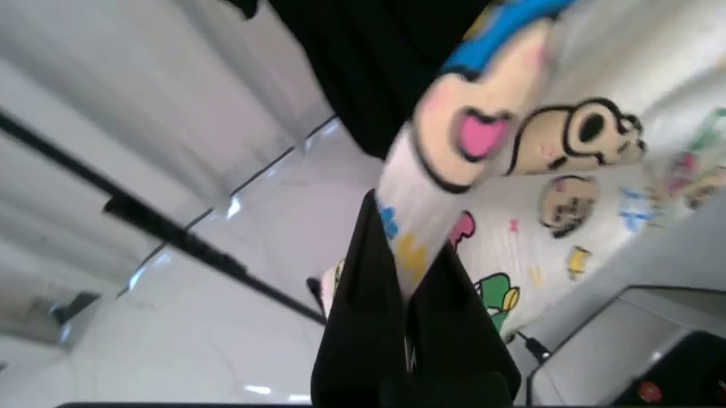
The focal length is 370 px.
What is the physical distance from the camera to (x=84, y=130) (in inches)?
43.31

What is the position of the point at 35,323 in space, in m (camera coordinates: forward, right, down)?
(1.420, -1.279, 0.459)

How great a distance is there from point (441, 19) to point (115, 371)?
1.543m

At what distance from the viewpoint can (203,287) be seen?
4.475ft

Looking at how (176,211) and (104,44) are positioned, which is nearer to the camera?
(104,44)

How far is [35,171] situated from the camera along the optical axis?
3.697 ft

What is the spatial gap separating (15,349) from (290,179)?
46.62 inches

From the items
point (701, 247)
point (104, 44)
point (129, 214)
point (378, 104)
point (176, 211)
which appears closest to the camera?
point (129, 214)

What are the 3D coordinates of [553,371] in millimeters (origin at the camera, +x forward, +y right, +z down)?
(635, 329, 286)

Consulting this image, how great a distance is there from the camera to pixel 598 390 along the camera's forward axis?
0.594 metres

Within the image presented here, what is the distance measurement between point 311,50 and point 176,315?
1.151m

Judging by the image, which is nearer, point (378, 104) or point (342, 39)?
point (342, 39)

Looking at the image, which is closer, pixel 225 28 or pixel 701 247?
pixel 701 247

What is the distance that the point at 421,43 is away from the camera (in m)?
0.537

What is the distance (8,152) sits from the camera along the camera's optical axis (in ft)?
3.467

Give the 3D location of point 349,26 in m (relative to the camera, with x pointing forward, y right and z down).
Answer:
(0.535, -0.019, -0.262)

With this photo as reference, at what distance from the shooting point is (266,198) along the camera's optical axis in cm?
148.9

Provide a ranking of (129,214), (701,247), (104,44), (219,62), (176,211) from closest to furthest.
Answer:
(129,214) → (701,247) → (104,44) → (219,62) → (176,211)

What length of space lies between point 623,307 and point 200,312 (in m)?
1.251

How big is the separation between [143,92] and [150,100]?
0.034 metres

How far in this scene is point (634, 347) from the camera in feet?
1.982

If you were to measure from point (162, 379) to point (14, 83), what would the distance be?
38.36 inches

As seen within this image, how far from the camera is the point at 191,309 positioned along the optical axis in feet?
4.371
